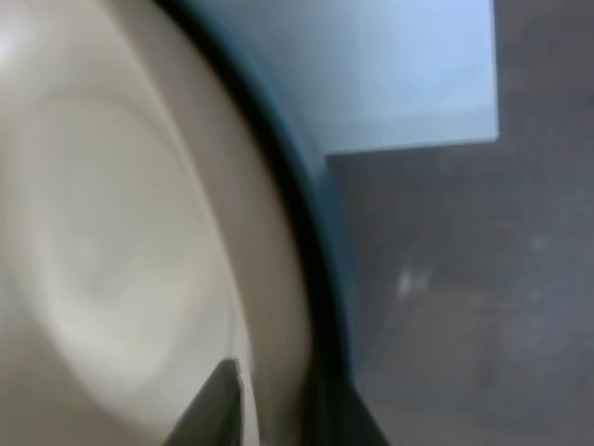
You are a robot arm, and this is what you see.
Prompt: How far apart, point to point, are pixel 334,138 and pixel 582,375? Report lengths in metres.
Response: approx 0.093 m

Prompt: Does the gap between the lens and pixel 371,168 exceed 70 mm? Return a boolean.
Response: True

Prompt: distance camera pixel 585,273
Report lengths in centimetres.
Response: 12.6 cm from the camera.

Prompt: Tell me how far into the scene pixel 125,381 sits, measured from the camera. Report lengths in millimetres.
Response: About 176 mm.

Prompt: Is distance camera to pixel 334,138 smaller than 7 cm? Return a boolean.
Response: False

